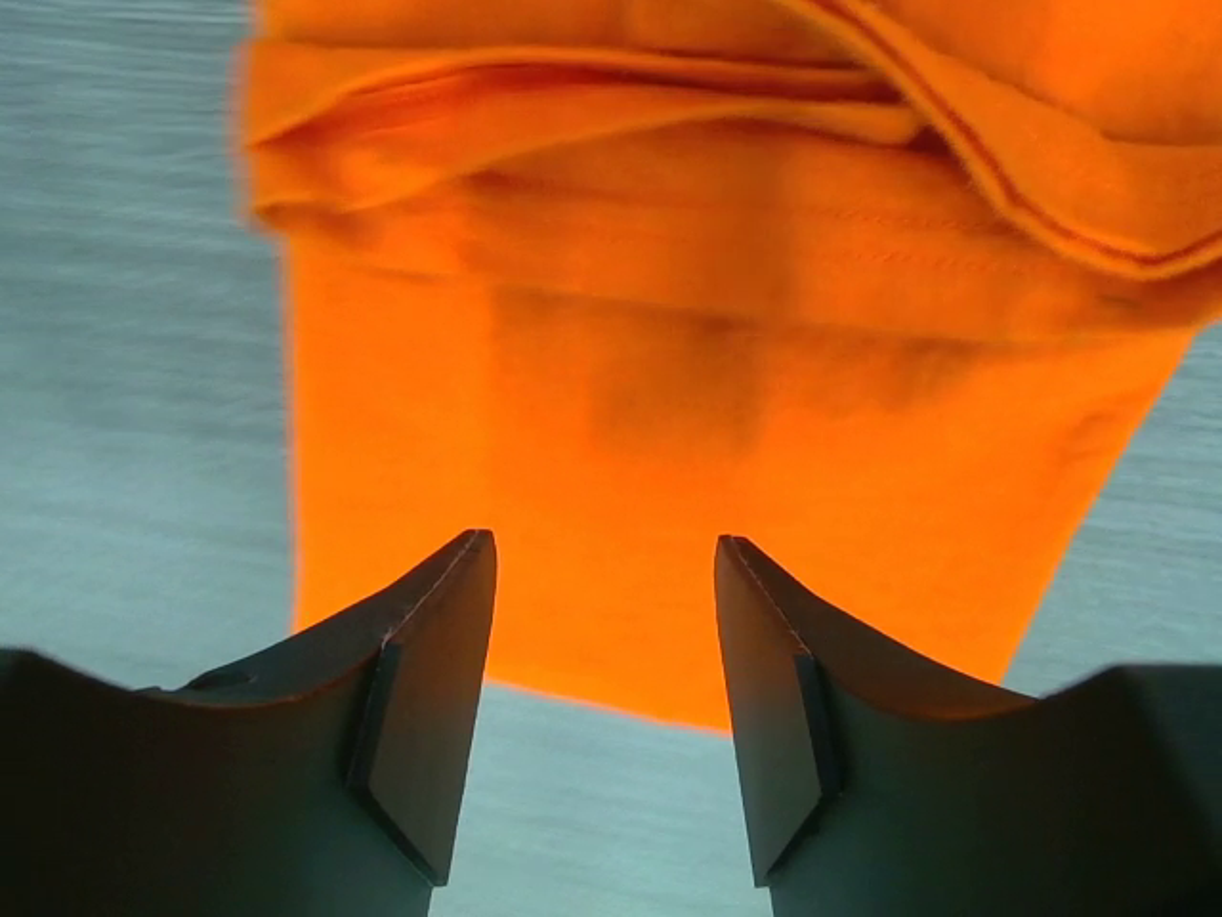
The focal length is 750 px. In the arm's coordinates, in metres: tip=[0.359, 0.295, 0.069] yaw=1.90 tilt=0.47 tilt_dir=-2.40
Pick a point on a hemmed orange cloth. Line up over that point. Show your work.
Hemmed orange cloth: at (652, 281)
Going straight down, the gripper lands at: (630, 473)
Error right in the image: about 0.004 m
Error up in the image: about 0.047 m
Image right, in the arm's axes = (cos(yaw), sin(yaw)) = (cos(1.90), sin(1.90)) = (-0.323, 0.946)
Image up, in the arm's axes = (-sin(yaw), cos(yaw)) = (-0.946, -0.323)
Move = error right * image right + error up * image up = 0.004 * (-0.323, 0.946) + 0.047 * (-0.946, -0.323) = (-0.046, -0.011) m
Target = tip + move = (0.359, 0.295) + (-0.046, -0.011) = (0.313, 0.284) m
Distance to move = sqrt((-0.046)^2 + (-0.011)^2) = 0.047 m
Already lined up (within 0.02 m)? 0.047 >= 0.02, so no
